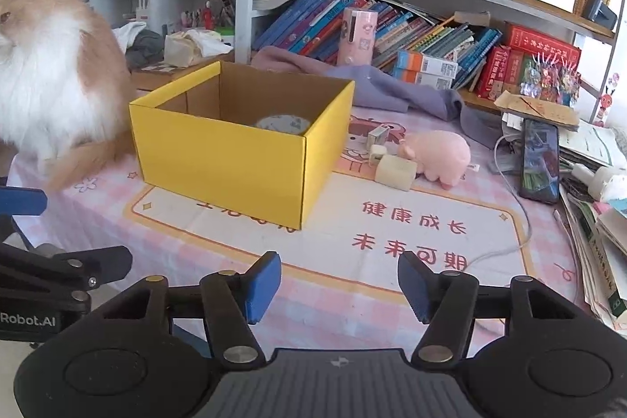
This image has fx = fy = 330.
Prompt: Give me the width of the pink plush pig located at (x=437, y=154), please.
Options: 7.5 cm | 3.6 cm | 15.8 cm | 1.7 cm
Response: 7.5 cm

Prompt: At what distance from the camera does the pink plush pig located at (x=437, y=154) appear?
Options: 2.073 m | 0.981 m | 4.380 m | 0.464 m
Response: 0.464 m

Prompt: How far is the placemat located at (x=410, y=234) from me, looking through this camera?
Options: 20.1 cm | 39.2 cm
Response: 39.2 cm

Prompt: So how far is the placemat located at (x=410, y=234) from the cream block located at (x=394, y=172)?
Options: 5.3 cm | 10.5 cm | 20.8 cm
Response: 10.5 cm

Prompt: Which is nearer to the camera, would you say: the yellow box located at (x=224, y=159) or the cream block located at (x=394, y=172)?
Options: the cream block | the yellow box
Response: the yellow box

